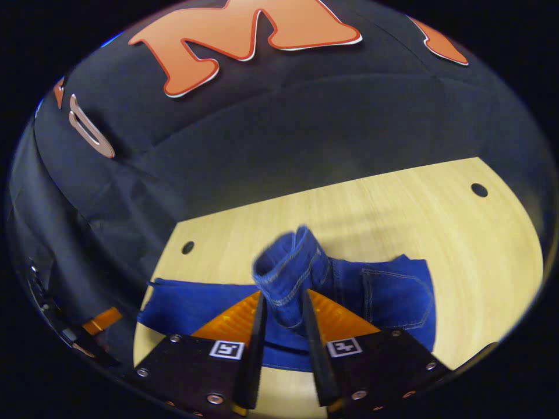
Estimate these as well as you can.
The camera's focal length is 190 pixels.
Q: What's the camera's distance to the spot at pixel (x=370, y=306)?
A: 0.214 m
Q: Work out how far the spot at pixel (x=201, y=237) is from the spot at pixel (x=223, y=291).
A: 0.259 m
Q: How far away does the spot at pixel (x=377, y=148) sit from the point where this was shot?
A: 0.365 m
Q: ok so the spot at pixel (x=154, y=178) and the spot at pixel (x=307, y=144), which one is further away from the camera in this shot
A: The spot at pixel (x=154, y=178)
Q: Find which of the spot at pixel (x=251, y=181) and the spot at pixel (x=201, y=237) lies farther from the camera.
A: The spot at pixel (x=201, y=237)
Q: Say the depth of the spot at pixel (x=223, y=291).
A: 0.350 m
